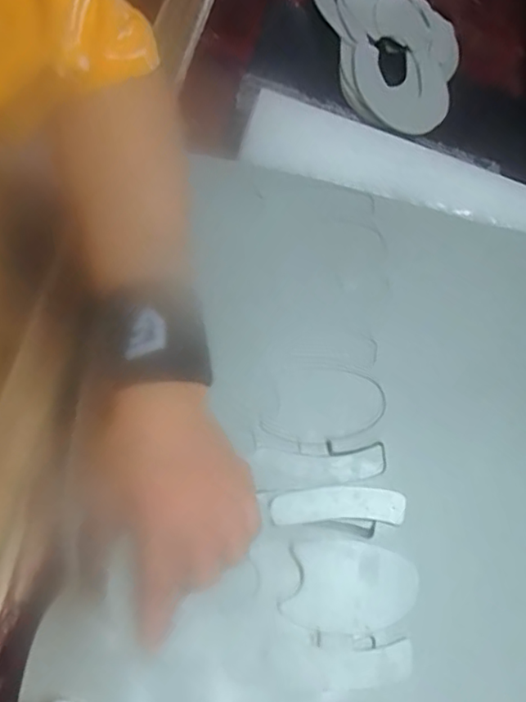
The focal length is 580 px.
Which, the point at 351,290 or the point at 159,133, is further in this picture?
the point at 351,290

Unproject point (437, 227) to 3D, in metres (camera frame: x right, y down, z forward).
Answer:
(0.140, -0.097, 0.480)

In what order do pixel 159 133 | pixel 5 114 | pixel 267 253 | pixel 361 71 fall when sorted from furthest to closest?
pixel 361 71
pixel 267 253
pixel 159 133
pixel 5 114

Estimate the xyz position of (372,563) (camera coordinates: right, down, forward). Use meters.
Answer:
(0.066, 0.128, 0.340)

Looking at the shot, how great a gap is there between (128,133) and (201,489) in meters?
0.185

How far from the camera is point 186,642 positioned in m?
0.300

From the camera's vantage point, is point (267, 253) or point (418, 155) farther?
point (418, 155)

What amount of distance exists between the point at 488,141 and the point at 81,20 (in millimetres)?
529

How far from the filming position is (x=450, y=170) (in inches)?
20.23

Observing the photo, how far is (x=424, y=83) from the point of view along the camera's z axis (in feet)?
1.928

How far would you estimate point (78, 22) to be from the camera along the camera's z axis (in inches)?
11.80

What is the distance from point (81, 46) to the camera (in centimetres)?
30.2

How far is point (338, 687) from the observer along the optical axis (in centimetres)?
30.8

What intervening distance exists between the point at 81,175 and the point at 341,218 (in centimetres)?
21.5

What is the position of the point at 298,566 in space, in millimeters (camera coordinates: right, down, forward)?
(21, 127, 332)

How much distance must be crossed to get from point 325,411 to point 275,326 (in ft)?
0.223

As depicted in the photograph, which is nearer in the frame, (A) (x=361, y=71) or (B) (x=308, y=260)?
(B) (x=308, y=260)

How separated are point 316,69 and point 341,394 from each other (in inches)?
13.47

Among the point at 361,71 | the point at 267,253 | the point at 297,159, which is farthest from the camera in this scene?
the point at 361,71

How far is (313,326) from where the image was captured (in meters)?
0.411

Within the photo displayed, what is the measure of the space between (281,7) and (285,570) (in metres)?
0.540

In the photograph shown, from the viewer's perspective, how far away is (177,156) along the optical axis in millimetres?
327

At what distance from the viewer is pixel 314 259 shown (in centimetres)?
43.2
